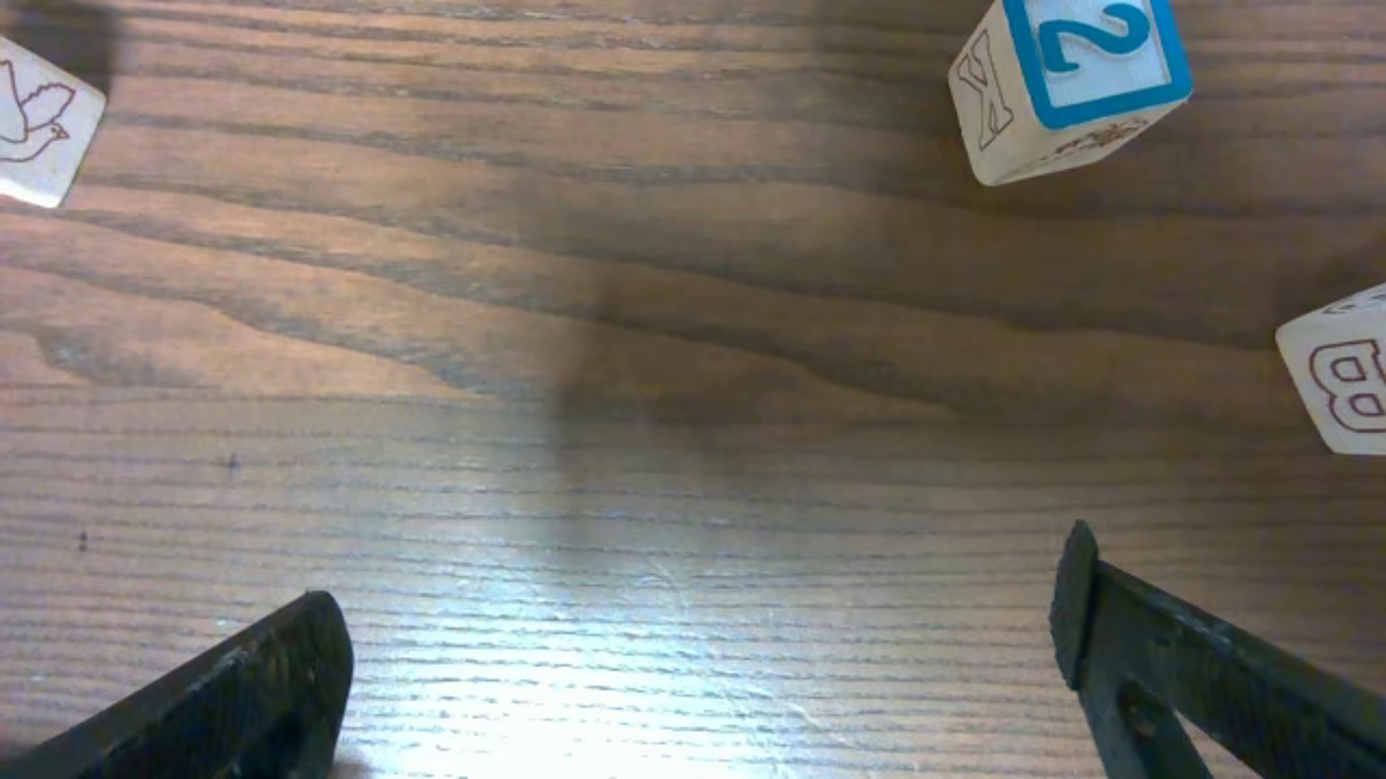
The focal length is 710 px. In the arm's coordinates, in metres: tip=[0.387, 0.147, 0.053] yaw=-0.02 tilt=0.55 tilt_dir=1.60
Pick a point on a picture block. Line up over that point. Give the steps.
Picture block: at (1330, 342)
Spot straight below the gripper: (693, 578)
Offset right in the image ~ 0.129 m
Offset up in the image ~ 0.050 m
Image right, in the arm's axes = (cos(yaw), sin(yaw)) = (cos(-0.02), sin(-0.02)) = (1.000, -0.020)
Image up, in the arm's axes = (-sin(yaw), cos(yaw)) = (0.020, 1.000)
Move = offset right * image right + offset up * image up = 0.129 * (1.000, -0.020) + 0.050 * (0.020, 1.000) = (0.130, 0.047) m
Goal = tip + move = (0.387, 0.147) + (0.130, 0.047) = (0.517, 0.194) m
Distance to move = sqrt(0.130**2 + 0.047**2) = 0.138 m
Lined up to begin with (within 0.02 m)? 0.138 >= 0.02, so no
